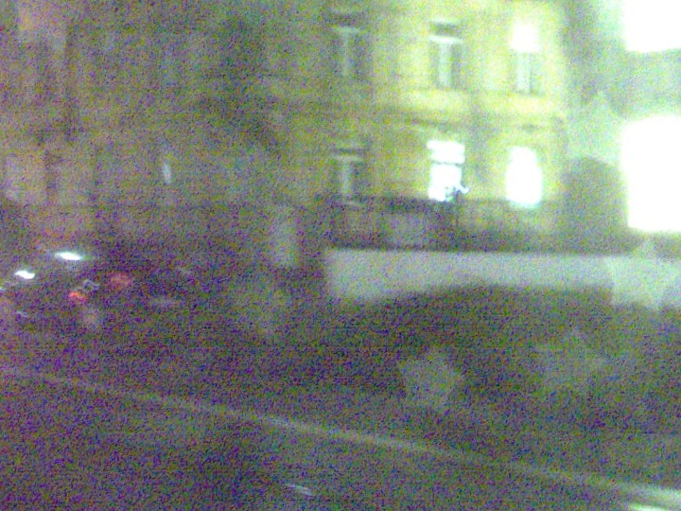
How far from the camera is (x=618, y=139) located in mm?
19763

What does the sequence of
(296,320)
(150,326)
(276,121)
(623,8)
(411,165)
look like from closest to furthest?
(296,320) < (150,326) < (623,8) < (276,121) < (411,165)

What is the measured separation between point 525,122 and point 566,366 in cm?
2233

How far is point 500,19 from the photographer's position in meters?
30.2

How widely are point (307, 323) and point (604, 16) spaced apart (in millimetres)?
11831

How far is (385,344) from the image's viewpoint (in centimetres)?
1041

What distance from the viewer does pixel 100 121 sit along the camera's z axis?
31267mm

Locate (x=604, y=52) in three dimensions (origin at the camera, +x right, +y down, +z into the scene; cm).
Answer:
(557, -417, 1985)

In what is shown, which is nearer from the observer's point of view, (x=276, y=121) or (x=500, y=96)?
(x=276, y=121)

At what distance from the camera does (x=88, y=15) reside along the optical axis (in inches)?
1236

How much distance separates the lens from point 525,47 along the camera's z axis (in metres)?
30.7

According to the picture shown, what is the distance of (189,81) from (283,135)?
3513 millimetres

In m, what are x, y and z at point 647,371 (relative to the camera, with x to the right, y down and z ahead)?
(2.70, 0.99, 8.45)

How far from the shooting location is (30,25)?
3299 cm

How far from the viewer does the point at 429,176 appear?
29.3 metres

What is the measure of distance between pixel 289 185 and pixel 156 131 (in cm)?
490

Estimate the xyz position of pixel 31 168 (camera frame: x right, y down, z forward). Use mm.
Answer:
(-11279, -3076, 34043)

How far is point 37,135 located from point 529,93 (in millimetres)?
17366

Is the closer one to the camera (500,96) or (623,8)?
(623,8)

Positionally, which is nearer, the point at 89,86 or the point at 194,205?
the point at 194,205

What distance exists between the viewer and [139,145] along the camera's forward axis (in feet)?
97.3

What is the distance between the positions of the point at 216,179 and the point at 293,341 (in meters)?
17.1

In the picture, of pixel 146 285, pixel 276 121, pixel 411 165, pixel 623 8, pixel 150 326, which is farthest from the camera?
pixel 411 165
